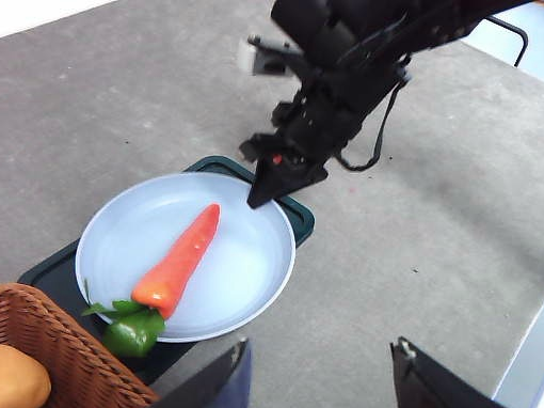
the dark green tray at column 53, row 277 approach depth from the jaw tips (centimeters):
30
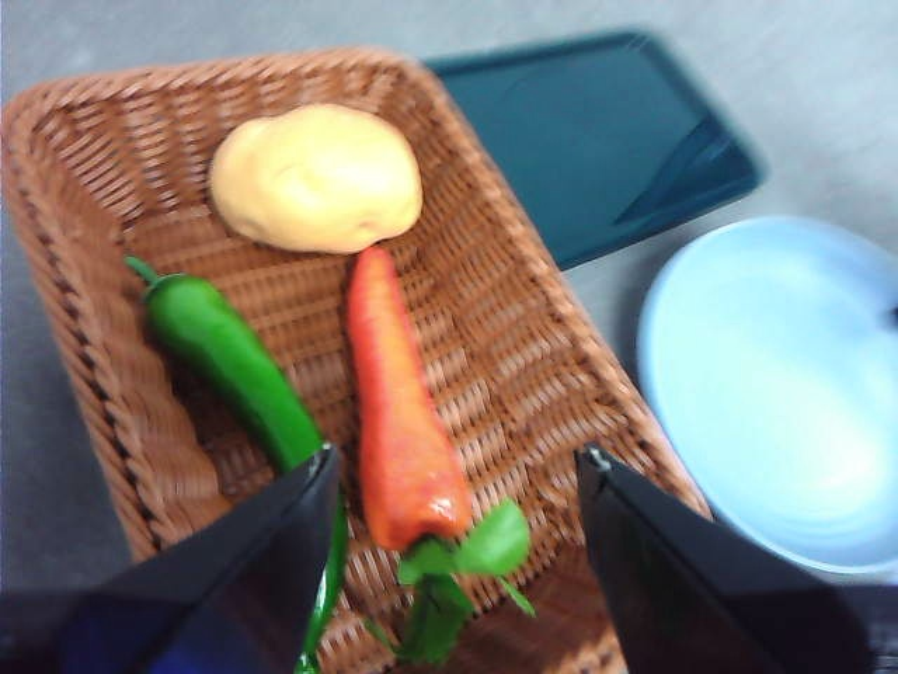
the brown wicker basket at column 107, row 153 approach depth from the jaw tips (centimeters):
17
